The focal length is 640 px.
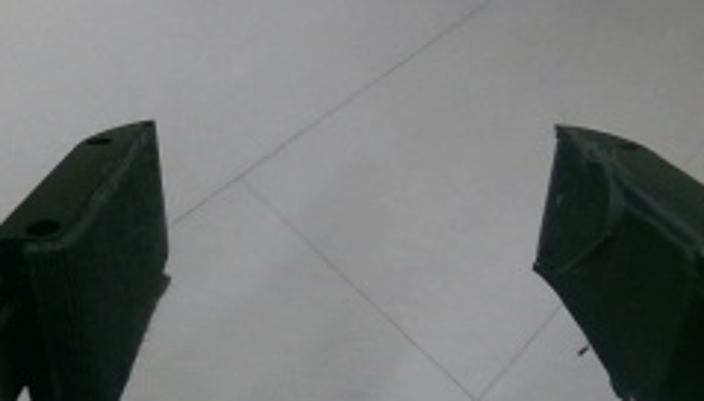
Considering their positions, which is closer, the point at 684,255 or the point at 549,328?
the point at 684,255

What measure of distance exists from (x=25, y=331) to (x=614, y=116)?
0.668 ft

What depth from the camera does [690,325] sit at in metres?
0.08

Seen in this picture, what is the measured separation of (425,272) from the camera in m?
0.18

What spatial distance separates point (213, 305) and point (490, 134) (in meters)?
0.11

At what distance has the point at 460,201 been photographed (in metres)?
0.20

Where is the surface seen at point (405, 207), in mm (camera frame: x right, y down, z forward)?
(16, 2, 194)

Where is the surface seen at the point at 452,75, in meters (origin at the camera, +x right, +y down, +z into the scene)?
(0.034, -0.043, 0.227)

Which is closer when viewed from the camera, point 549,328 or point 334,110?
point 549,328

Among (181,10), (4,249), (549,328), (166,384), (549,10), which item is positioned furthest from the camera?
(549,10)

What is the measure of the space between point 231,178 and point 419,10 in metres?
0.10

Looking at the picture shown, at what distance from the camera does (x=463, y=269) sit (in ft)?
0.61

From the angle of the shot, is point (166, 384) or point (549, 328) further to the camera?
point (549, 328)

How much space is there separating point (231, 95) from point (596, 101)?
12.6cm

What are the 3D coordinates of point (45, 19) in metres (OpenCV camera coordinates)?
(-0.106, -0.063, 0.217)

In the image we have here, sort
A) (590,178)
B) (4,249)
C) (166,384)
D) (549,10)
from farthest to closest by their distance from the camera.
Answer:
1. (549,10)
2. (166,384)
3. (590,178)
4. (4,249)

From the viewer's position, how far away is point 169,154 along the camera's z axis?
0.19 m

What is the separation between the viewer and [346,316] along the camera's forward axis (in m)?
0.17

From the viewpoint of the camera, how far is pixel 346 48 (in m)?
0.23

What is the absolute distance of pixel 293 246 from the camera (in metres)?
0.18

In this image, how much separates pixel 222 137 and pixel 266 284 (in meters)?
0.05

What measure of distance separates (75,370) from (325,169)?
124 millimetres

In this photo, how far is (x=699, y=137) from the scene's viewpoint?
0.745ft
